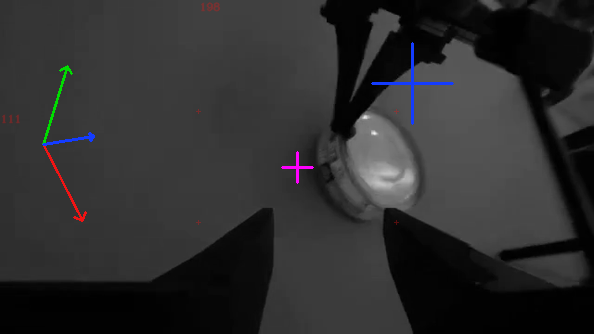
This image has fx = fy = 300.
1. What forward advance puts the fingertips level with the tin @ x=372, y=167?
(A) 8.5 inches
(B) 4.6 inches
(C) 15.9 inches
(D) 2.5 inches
(B) 4.6 inches
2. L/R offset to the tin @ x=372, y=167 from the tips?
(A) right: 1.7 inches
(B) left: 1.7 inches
(A) right: 1.7 inches
